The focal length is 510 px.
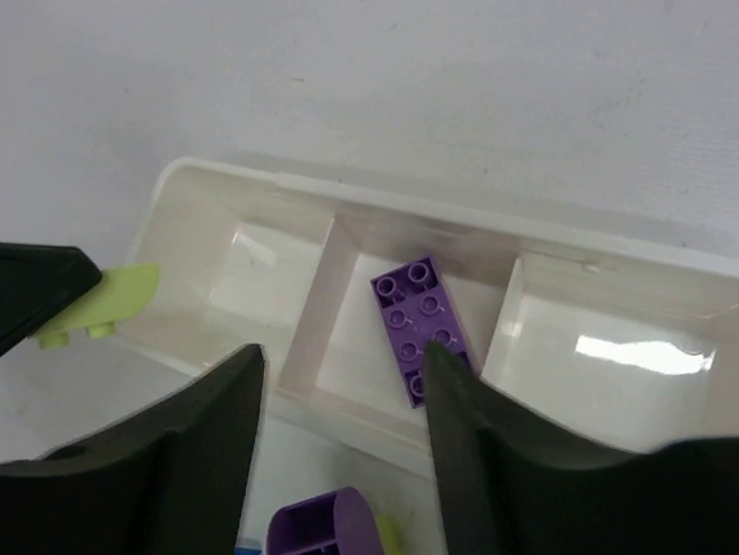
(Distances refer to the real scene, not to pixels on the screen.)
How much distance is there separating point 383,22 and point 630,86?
147mm

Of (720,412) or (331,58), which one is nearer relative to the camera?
(720,412)

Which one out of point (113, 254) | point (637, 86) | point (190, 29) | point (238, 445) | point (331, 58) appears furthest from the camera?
point (190, 29)

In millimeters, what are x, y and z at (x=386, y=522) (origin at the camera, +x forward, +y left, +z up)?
(230, -8, -112)

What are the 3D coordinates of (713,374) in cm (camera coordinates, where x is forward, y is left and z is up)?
(20.2, -13.7, -3.9)

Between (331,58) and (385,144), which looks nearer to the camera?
(385,144)

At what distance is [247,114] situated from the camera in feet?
1.085

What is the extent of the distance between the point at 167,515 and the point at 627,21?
11.50 inches

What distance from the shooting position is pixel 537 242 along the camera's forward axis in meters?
0.187

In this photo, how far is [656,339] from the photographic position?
21.3 cm

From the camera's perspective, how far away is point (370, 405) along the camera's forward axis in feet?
0.816

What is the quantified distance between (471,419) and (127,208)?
0.327m

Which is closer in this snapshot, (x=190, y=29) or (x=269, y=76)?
(x=269, y=76)

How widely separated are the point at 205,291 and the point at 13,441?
177 mm

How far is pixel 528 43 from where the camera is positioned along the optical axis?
0.273 m

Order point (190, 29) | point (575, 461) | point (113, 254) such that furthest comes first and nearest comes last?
point (190, 29) > point (113, 254) > point (575, 461)

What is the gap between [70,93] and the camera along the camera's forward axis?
0.405 meters

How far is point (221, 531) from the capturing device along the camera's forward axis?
0.098 m

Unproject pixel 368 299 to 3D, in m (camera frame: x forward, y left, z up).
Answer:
(0.263, 0.001, -0.011)

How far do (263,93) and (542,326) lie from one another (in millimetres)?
227

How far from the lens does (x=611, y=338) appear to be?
8.64 inches

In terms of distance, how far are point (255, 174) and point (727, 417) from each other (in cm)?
22.1

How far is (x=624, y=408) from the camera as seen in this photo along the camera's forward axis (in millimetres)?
211
